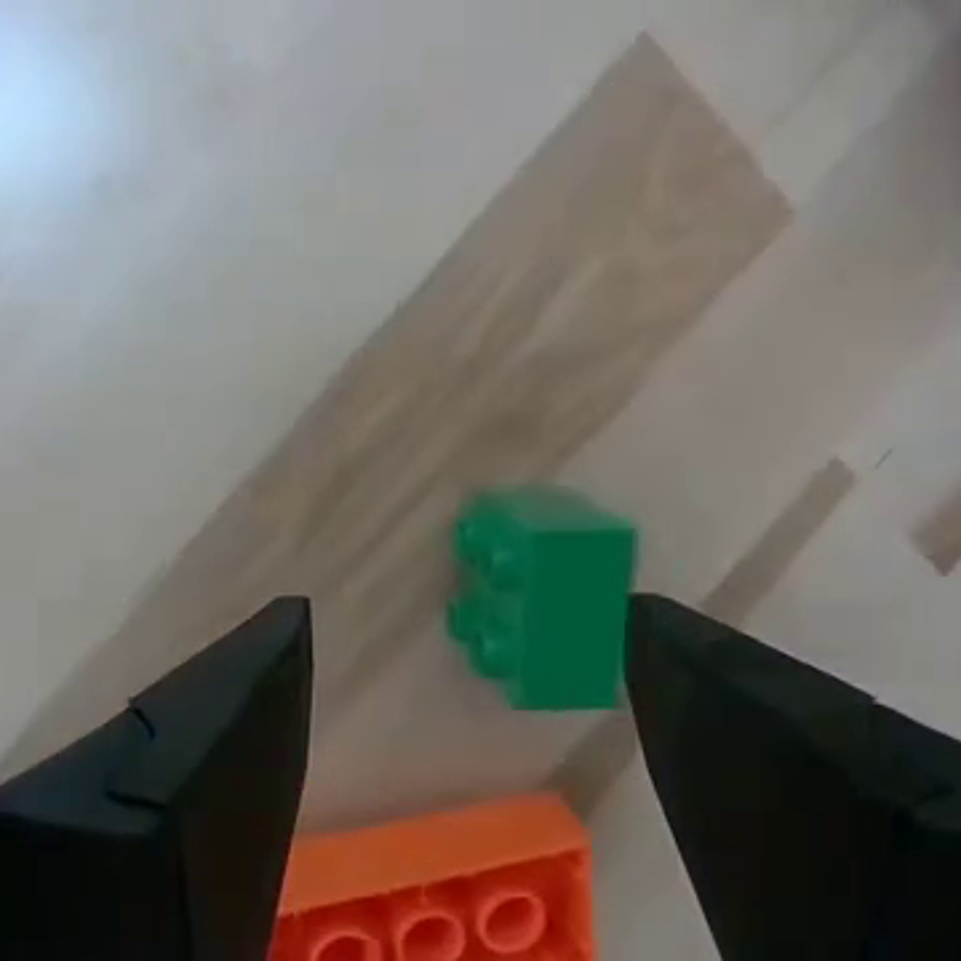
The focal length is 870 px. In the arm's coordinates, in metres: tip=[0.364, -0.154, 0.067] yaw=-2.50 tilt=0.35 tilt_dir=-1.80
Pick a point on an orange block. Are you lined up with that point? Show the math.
Orange block: at (452, 884)
Spot straight below the gripper: (360, 552)
Error right in the picture ≈ 0.014 m
Error up in the picture ≈ -0.062 m
Picture right, in the arm's axes = (cos(yaw), sin(yaw)) = (cos(-2.50), sin(-2.50)) = (-0.801, -0.598)
Picture up, in the arm's axes = (-sin(yaw), cos(yaw)) = (0.598, -0.801)
Move = error right * picture right + error up * picture up = 0.014 * (-0.801, -0.598) + (-0.062) * (0.598, -0.801) = (-0.048, 0.041) m
Goal = tip + move = (0.364, -0.154) + (-0.048, 0.041) = (0.316, -0.113) m
Length of the move = sqrt((-0.048)^2 + 0.041^2) = 0.063 m
Lined up (within 0.02 m)? 0.063 >= 0.02, so no
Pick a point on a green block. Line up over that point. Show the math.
Green block: at (535, 617)
Spot straight below the gripper: (360, 552)
Error right in the picture ≈ 0.022 m
Error up in the picture ≈ -0.006 m
Picture right, in the arm's axes = (cos(yaw), sin(yaw)) = (cos(-2.50), sin(-2.50)) = (-0.801, -0.598)
Picture up, in the arm's axes = (-sin(yaw), cos(yaw)) = (0.598, -0.801)
Move = error right * picture right + error up * picture up = 0.022 * (-0.801, -0.598) + (-0.006) * (0.598, -0.801) = (-0.021, -0.008) m
Goal = tip + move = (0.364, -0.154) + (-0.021, -0.008) = (0.343, -0.162) m
Length of the move = sqrt((-0.021)^2 + (-0.008)^2) = 0.022 m
Lined up before the move (within 0.02 m)? 0.022 >= 0.02, so no
